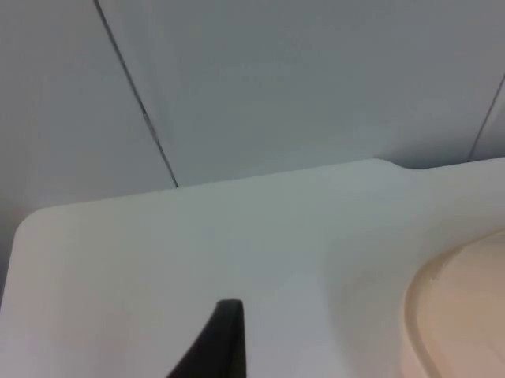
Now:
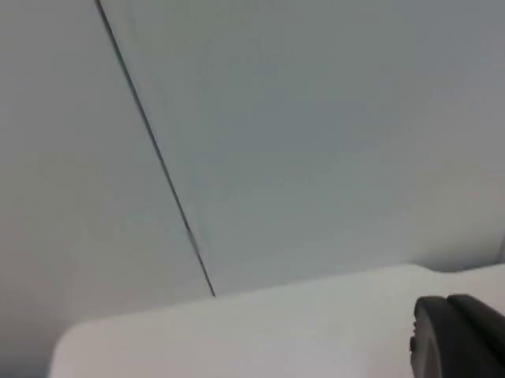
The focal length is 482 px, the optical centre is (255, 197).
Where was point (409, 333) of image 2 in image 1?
moved
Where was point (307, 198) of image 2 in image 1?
[273, 86]
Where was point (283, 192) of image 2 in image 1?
[248, 78]
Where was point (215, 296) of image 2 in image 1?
[178, 186]
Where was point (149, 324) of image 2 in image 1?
[110, 211]
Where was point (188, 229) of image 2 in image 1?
[145, 115]
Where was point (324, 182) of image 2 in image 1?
[292, 68]
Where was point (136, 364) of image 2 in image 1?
[96, 249]
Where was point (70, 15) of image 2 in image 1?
out of view
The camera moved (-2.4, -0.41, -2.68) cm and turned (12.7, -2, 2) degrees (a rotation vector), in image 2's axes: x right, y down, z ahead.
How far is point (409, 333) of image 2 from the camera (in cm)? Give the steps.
Same point in image 1: it moved, so can't triangulate
Depth by eye ≈ 12.1 cm
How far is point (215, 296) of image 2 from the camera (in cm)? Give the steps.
Same point in image 1: (178, 186)
Lens distortion: small
Without the rotation = (178, 186) rotated by (-12.7, 2, -2) degrees = (195, 296)
Disparity in x = 195 - 215 = -20 px
Pixels from centre = 195 - 255 = -60 px
Depth = (focal length × move right - pixels from centre × move ahead) / disparity = (482 × (-2.4) - (-60) × (-2.68)) / (-20) = (-1156.8 - 160.8) / (-20) = -1317.6 / (-20) = 65.9 cm
